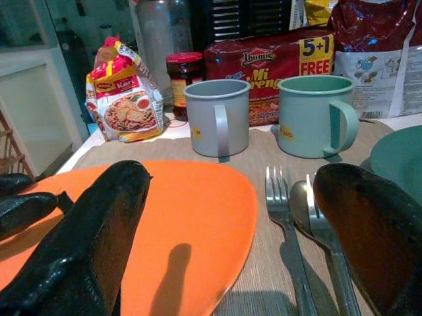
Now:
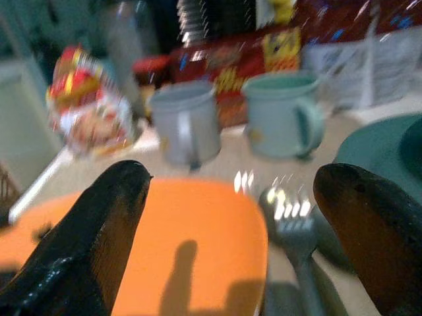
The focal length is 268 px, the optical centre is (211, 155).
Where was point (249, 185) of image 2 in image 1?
[278, 179]
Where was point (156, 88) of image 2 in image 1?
[187, 84]
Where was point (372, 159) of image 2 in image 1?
[404, 164]
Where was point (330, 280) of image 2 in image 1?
hidden
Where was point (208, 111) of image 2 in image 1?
[242, 106]
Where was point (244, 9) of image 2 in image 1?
[276, 13]
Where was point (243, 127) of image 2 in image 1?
[270, 127]
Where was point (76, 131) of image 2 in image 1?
[110, 116]
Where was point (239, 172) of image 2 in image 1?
[267, 167]
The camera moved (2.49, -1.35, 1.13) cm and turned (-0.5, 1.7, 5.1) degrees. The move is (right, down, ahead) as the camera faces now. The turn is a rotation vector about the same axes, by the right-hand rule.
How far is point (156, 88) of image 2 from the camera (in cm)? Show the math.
Same point in image 1: (187, 84)
Lens distortion: small
Corrected for the turn = (187, 84) rotated by (0.5, -1.7, -5.1) degrees = (173, 84)
Disparity in x = 173 - 156 = 17 px
Pixels from centre = 173 - 211 = -38 px
Depth = (focal length * move right - pixels from centre * move ahead) / disparity = (268 * 2.49 - (-38) * 1.13) / 17 = (667.32 - (-42.94)) / 17 = 710.26 / 17 = 41.8 cm
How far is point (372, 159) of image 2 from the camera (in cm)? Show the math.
Same point in image 1: (404, 164)
Lens distortion: small
Corrected for the turn = (404, 164) rotated by (0.5, -1.7, -5.1) degrees = (392, 145)
Disparity in x = 392 - 372 = 20 px
Pixels from centre = 392 - 211 = 181 px
Depth = (focal length * move right - pixels from centre * move ahead) / disparity = (268 * 2.49 - 181 * 1.13) / 20 = (667.32 - 204.53) / 20 = 462.79 / 20 = 23.1 cm
